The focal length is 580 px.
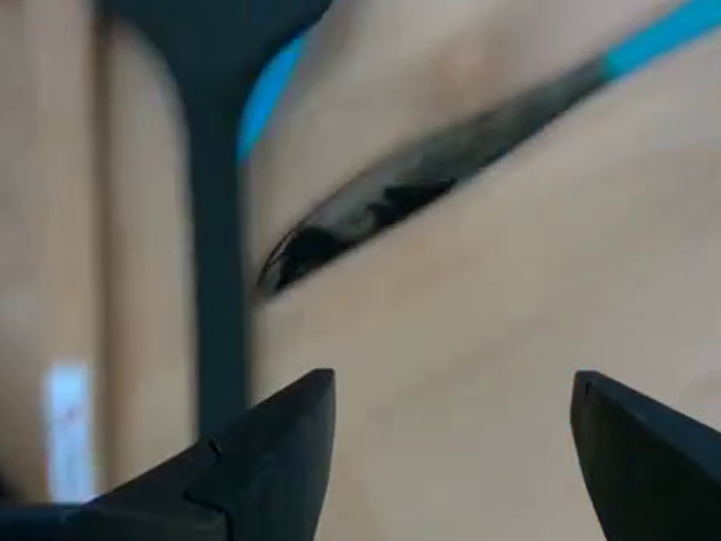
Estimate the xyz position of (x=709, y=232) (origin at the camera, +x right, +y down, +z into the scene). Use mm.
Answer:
(117, -13, 185)

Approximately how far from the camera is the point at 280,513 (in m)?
0.074

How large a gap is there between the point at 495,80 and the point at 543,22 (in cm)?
2.3

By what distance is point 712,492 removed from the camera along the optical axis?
0.203ft

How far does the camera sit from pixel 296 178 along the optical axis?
0.193 metres

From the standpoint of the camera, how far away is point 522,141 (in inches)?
7.35

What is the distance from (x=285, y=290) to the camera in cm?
19.7

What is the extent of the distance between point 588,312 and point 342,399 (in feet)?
0.294

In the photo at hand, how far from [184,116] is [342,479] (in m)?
0.135

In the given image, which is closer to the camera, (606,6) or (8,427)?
(606,6)

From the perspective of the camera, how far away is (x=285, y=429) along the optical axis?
78mm

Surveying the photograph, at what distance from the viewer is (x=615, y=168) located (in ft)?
0.608

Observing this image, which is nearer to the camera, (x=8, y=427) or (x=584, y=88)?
(x=584, y=88)

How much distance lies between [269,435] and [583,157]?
15.1 cm

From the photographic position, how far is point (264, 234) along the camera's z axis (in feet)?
0.643

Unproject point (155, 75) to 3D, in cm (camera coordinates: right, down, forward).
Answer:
(-6.6, -6.3, 19.3)

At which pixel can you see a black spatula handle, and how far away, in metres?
[218,235], 0.197 metres

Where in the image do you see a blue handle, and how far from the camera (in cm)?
[707,18], 17.8 cm
